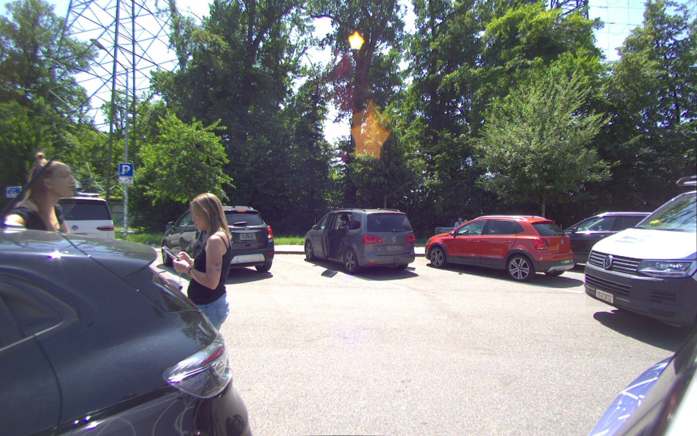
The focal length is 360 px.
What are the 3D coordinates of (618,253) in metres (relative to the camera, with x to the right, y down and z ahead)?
(3.75, 0.52, 4.93)

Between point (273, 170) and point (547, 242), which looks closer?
point (547, 242)

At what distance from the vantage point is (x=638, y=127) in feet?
73.1

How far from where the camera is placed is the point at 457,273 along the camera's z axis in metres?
9.12

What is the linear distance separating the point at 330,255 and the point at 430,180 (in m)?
18.7

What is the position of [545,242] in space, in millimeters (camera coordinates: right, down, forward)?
(4523, 616, 8084)

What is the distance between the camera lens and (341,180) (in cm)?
2718

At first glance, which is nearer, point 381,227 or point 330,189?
point 381,227

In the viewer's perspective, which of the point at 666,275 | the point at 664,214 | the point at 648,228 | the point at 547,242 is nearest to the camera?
the point at 666,275

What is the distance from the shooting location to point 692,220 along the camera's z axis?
16.5ft

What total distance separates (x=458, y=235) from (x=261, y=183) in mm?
18700

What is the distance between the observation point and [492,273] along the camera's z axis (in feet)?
30.6

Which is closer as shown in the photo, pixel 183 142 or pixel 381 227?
pixel 381 227

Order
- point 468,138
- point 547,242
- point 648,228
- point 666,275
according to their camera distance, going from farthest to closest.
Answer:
point 468,138 > point 547,242 > point 648,228 > point 666,275

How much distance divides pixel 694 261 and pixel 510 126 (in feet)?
63.8

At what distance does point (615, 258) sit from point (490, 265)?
402cm

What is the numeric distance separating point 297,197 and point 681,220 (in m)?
25.2

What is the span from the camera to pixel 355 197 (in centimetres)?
2986

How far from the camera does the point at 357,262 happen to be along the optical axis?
8.94 metres

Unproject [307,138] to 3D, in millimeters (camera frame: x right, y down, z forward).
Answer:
(-2701, -5323, 26695)

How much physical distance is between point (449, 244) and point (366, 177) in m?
8.96

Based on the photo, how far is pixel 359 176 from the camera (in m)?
19.0

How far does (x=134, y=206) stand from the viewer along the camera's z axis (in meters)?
30.1
